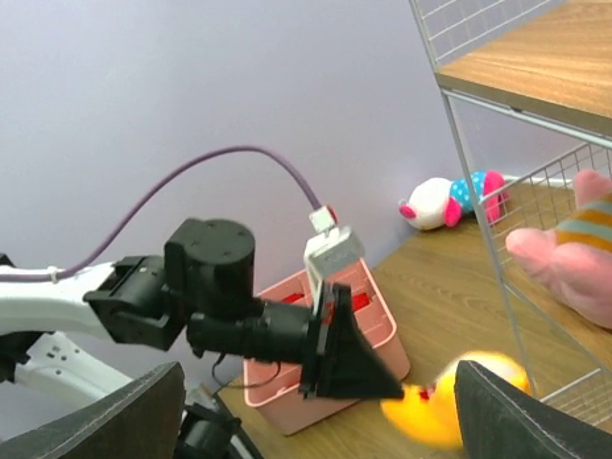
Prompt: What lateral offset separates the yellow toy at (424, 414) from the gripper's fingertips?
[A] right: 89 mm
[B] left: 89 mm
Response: [A]

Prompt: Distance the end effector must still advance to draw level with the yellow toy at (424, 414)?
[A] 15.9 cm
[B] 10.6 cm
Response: [A]

